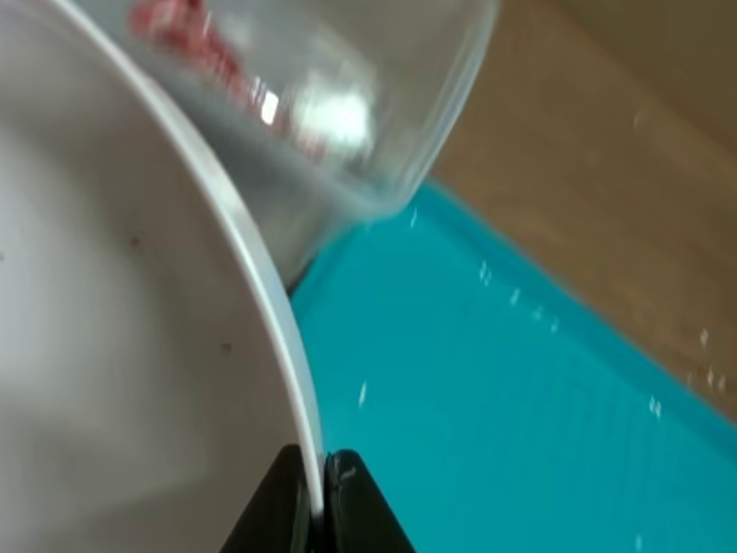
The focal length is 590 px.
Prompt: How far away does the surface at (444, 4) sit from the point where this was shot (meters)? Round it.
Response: 0.34 m

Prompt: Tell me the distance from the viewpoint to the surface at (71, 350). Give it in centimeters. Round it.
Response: 11 cm

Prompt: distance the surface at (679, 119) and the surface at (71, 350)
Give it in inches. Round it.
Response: 25 in

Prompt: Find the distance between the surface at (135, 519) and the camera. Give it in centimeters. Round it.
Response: 11 cm

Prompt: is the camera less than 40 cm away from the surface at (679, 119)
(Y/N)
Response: N

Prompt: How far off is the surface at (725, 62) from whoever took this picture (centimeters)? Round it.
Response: 57 cm

